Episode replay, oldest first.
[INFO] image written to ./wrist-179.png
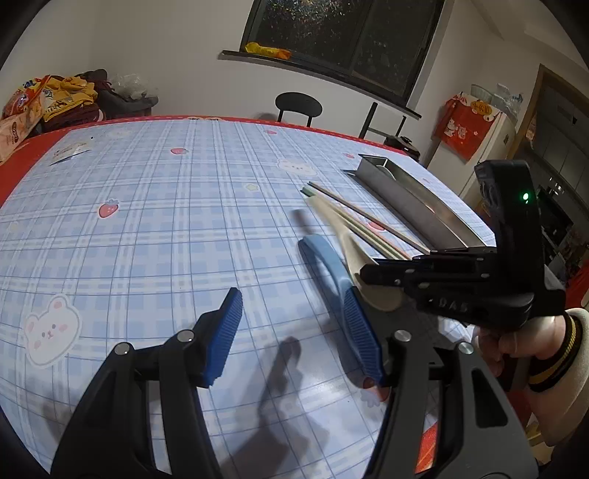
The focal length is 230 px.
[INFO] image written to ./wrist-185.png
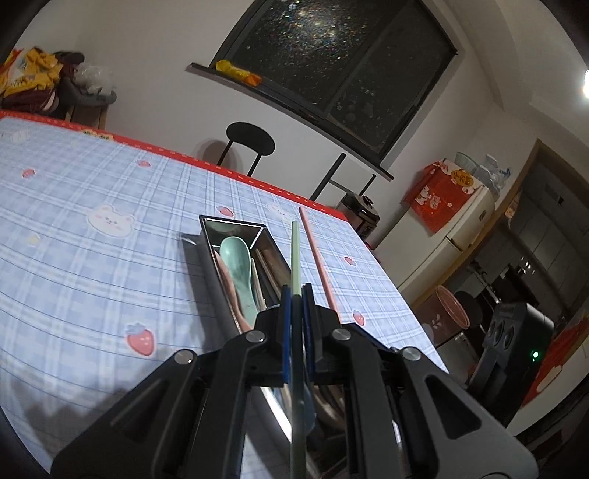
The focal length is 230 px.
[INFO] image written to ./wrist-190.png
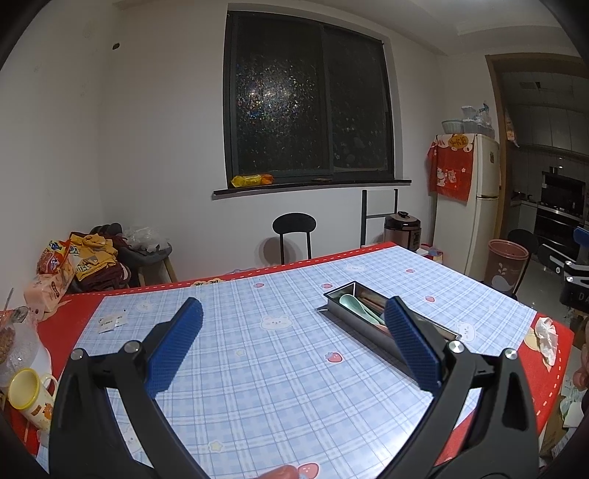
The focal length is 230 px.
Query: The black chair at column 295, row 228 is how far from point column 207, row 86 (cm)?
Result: 103.0 cm
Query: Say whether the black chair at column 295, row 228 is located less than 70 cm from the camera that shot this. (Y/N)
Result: N
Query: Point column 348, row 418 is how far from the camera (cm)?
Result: 22.4 cm
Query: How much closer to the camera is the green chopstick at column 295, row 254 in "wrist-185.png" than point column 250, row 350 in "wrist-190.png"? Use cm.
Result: 21.7 cm
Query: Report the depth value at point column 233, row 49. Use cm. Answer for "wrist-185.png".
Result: 84.7 cm
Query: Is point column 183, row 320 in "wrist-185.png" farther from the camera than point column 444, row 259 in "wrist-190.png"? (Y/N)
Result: N
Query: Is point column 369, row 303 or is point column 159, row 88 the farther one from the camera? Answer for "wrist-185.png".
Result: Point column 159, row 88
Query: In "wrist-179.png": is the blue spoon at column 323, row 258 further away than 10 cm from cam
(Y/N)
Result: Y
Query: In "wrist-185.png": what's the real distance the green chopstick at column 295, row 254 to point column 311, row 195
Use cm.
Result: 141.0 cm
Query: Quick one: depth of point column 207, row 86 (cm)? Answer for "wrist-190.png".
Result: 107.7 cm
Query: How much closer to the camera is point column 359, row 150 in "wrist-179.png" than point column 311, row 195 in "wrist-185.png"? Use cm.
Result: 97.8 cm
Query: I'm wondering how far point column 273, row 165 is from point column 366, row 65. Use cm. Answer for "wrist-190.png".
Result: 125.2 cm
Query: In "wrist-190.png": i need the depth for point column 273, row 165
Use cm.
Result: 145.3 cm
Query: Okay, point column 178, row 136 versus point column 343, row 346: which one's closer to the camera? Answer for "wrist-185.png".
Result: Point column 343, row 346
